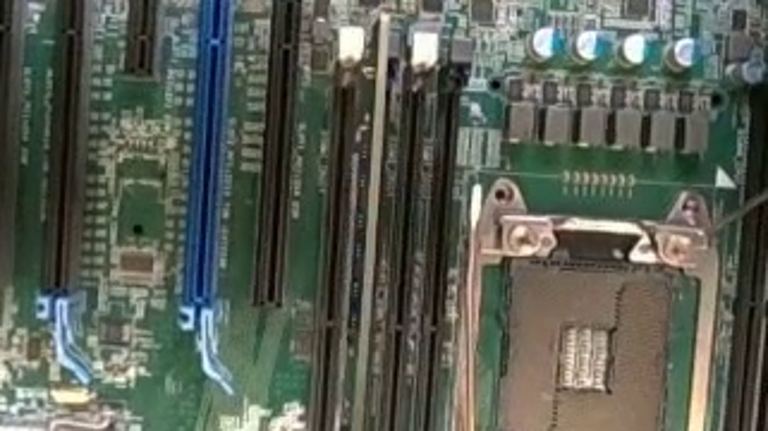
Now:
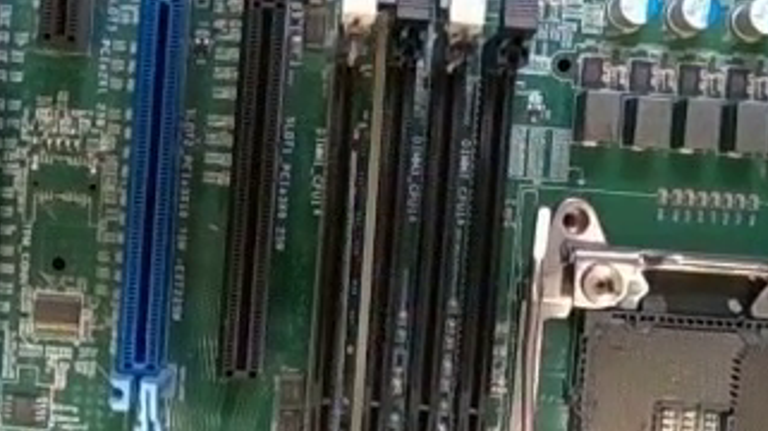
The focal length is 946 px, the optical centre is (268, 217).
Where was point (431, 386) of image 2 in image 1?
[404, 313]
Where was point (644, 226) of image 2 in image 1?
[553, 198]
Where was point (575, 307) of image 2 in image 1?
[504, 256]
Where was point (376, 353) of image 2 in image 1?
[365, 289]
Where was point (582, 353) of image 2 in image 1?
[509, 288]
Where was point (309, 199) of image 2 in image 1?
[316, 182]
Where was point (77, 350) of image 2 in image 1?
[152, 291]
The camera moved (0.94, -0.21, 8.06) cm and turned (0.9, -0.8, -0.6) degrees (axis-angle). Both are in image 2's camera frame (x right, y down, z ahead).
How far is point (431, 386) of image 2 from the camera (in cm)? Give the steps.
In image 1: (404, 313)
Lens distortion: small
Without the rotation = (404, 313) rotated by (-0.9, 0.8, 0.6) degrees = (417, 330)
Shift in y = 330 − 386 = -56 px
Pixels from centre = 330 − 217 = 113 px
Depth = (focal length × move down − pixels from centre × move ahead) / shift = (946 × (-0.21) − 113 × 8.06) / (-56) = (-198.66 − 910.78) / (-56) = -1109.44 / (-56) = 19.8 cm
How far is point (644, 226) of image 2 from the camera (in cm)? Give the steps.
In image 1: (553, 198)
Lens distortion: small
Without the rotation = (553, 198) rotated by (-0.9, 0.8, 0.6) degrees = (568, 216)
Shift in x = 568 − 644 = -76 px
Pixels from centre = 568 − 268 = 300 px
Depth = (focal length × move right − pixels from centre × move ahead) / shift = (946 × 0.94 − 300 × 8.06) / (-76) = (889.24 − 2418) / (-76) = -1528.76 / (-76) = 20.1 cm
